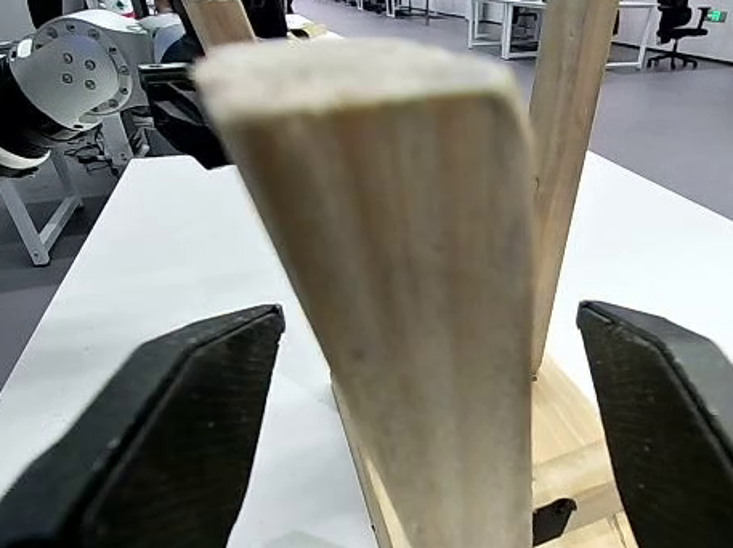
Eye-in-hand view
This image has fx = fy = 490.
Relative to the camera, is the surface at (146, 385) farther off than the surface at (361, 423)? no
Relative to the camera, is the surface at (385, 393) farther off than the surface at (660, 217)? no
Relative to the camera, is the surface at (71, 324) farther off than the surface at (393, 380)? yes
What's the length of the vector from the surface at (146, 385) to the surface at (361, 423)? approx. 0.037 metres
